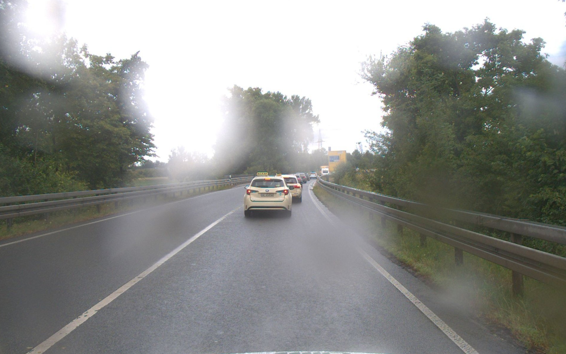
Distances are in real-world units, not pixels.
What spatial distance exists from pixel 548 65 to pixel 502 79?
140 centimetres

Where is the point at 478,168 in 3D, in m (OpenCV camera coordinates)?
(5.07, -0.22, 12.34)

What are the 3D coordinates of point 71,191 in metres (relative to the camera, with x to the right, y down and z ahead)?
(-8.60, 0.57, 19.56)

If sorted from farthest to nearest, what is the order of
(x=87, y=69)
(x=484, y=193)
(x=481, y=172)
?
(x=87, y=69)
(x=481, y=172)
(x=484, y=193)

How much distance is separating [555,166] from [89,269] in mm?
7637

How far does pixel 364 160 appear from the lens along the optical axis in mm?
25733

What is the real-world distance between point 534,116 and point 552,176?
1771 millimetres

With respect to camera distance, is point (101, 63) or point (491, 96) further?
point (101, 63)

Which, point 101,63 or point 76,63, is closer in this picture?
point 76,63

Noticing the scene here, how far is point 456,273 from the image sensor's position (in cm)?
713

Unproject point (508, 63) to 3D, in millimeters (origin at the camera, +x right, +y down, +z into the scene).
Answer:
(7619, -3663, 16080)

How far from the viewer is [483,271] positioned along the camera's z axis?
744 cm

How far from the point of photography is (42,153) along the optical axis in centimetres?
2134

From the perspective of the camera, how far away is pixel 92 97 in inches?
1019

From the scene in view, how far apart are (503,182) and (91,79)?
71.8 feet

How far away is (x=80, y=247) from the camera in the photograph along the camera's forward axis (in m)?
10.2

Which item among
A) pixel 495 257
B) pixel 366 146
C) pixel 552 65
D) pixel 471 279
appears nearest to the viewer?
pixel 495 257

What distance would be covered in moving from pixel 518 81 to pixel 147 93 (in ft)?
69.1

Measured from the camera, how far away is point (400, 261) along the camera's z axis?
8604 millimetres

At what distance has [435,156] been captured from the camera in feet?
56.6

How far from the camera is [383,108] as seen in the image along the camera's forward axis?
28.2 metres

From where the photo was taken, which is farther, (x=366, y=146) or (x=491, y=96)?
(x=366, y=146)

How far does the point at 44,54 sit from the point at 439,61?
568 inches
